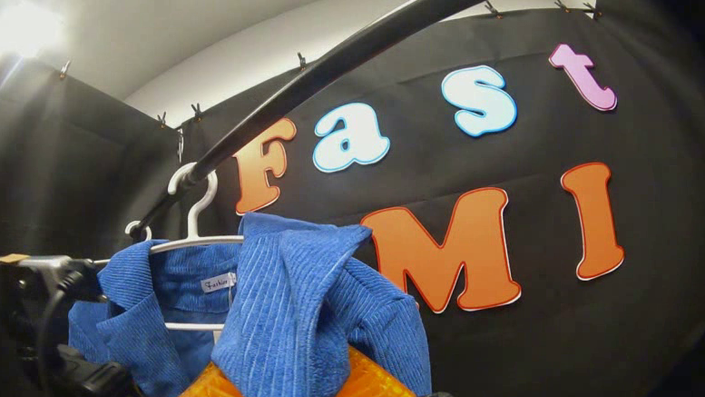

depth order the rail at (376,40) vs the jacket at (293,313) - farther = rail
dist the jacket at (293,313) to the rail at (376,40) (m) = 0.171
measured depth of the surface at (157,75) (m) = 1.790
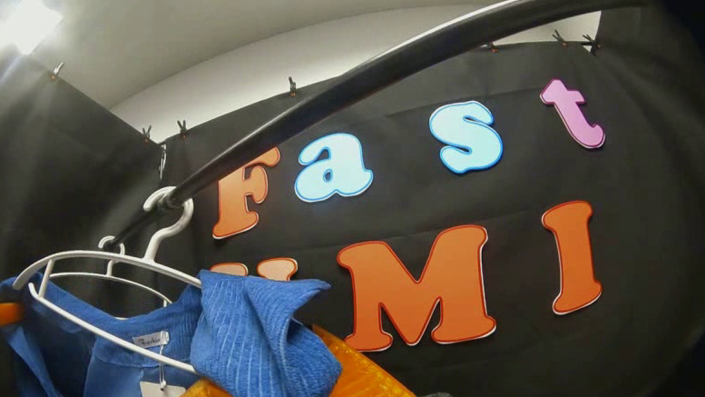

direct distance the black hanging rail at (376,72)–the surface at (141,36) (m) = 2.281
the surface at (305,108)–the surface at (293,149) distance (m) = 0.809
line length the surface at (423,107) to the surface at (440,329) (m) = 0.727
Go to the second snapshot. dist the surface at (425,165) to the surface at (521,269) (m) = 0.409
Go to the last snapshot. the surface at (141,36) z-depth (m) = 1.365
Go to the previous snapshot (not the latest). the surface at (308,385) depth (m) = 0.077
